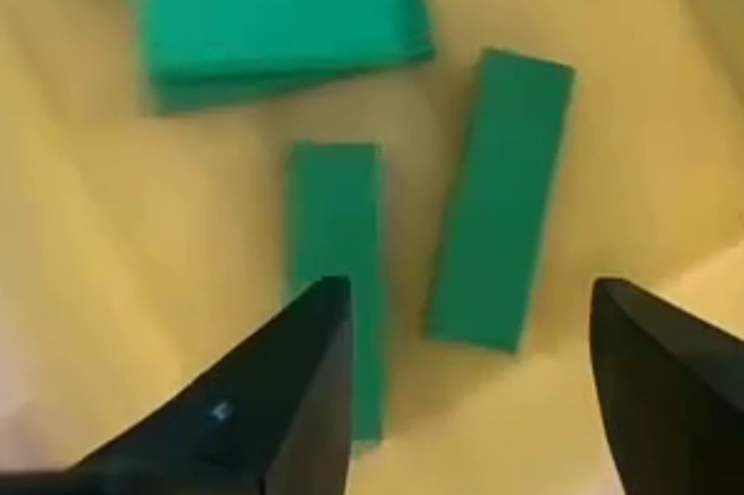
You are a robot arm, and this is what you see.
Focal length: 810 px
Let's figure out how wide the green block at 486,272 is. 2.3 cm
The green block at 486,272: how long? 7.2 cm
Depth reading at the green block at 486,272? 19.7 cm
